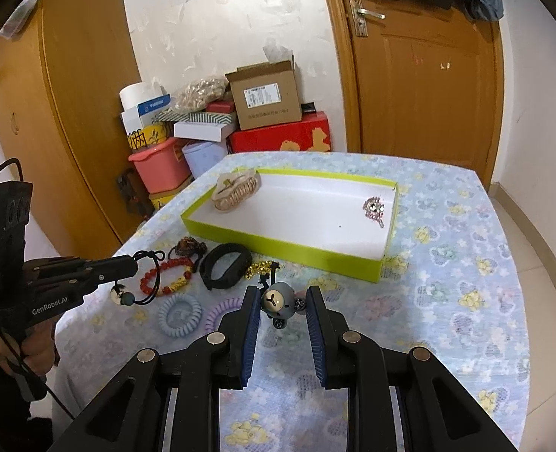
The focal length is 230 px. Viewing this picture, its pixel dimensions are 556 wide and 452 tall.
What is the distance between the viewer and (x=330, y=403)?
13.3 cm

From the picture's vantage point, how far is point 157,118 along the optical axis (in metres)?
0.805

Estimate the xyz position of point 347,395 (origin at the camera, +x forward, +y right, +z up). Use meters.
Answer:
(0.135, 0.052, -0.126)

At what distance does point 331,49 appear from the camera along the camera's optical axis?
74.3cm

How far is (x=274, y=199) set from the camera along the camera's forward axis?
1.188 feet

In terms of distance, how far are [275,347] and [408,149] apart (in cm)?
108.4

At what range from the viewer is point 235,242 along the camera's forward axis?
0.283 meters

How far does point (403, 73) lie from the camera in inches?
28.37

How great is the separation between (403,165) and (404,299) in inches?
11.57

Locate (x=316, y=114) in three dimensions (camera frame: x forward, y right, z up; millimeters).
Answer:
(889, 160, 469)

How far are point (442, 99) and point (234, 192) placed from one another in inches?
41.19

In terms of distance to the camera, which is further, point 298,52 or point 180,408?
point 298,52

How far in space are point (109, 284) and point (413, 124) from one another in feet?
3.870

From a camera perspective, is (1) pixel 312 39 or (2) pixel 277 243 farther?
(1) pixel 312 39

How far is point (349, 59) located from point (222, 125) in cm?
58.9

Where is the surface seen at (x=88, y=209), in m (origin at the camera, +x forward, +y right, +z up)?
(0.661, -0.713, 0.069)

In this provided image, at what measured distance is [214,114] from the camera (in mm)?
779

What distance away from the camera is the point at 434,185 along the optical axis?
1.046 feet

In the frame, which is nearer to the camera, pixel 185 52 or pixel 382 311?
pixel 382 311

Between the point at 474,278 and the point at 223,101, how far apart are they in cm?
91.5

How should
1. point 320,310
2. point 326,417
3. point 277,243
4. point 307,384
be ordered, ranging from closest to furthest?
point 320,310 < point 326,417 < point 307,384 < point 277,243

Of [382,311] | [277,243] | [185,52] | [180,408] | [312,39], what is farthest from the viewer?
[185,52]

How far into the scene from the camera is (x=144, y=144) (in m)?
0.808
